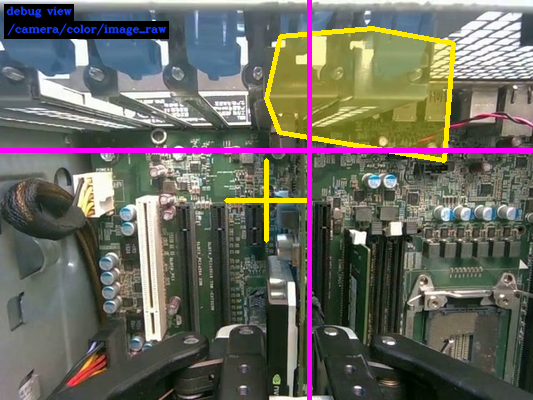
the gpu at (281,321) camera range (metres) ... 0.133
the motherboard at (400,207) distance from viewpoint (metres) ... 0.202
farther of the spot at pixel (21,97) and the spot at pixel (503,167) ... spot at pixel (503,167)
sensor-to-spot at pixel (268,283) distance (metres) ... 0.141
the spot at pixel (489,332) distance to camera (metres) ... 0.215
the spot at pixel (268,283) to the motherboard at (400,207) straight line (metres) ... 0.107
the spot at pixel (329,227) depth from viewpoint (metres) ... 0.197
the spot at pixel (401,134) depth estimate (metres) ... 0.194
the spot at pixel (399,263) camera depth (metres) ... 0.203
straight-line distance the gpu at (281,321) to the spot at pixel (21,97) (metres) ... 0.114
